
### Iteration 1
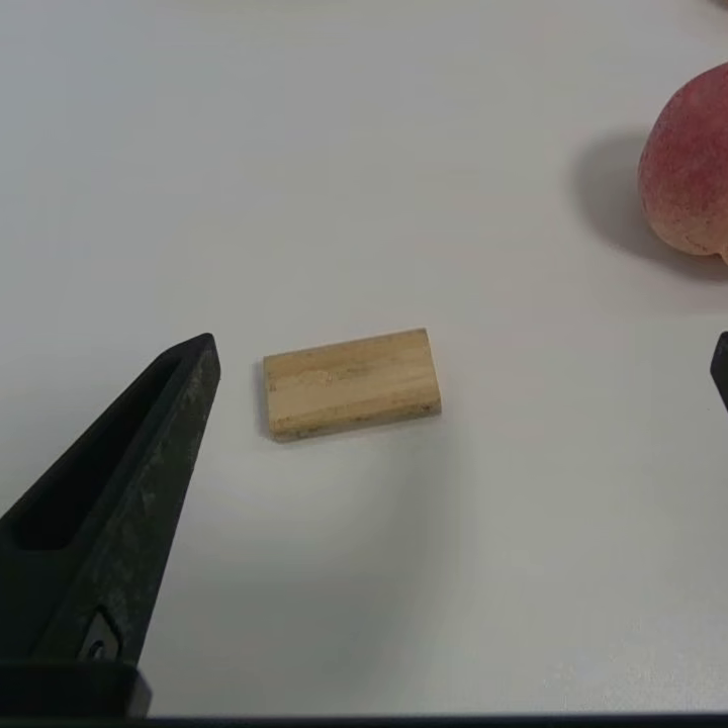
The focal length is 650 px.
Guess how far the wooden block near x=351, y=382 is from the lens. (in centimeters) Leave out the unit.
23.3


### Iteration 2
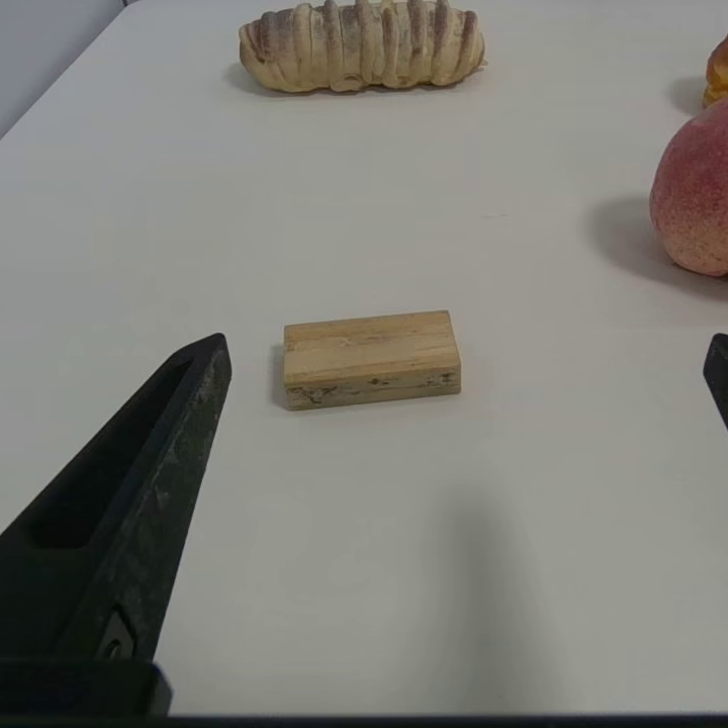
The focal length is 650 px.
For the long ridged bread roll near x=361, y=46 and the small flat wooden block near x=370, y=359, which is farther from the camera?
long ridged bread roll

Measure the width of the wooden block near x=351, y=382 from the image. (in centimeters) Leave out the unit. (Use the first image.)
3.1

